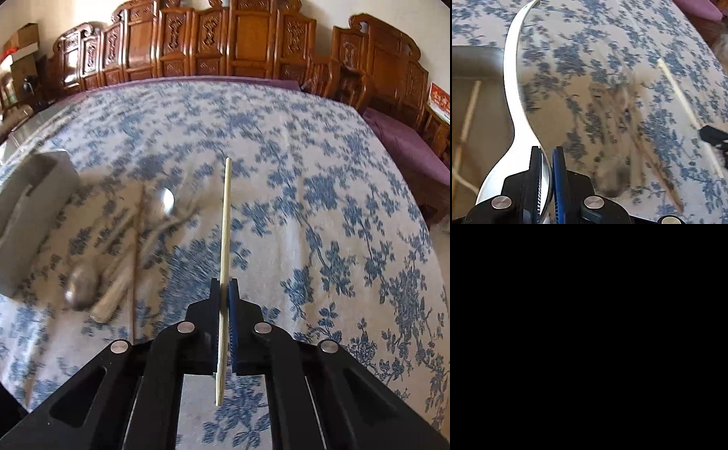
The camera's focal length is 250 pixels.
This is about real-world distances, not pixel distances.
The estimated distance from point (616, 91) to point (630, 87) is 3.0cm.
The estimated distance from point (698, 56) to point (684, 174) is 32.1cm.
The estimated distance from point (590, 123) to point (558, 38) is 15.6cm.
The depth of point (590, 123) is 31.6cm.
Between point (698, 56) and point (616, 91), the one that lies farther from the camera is point (698, 56).
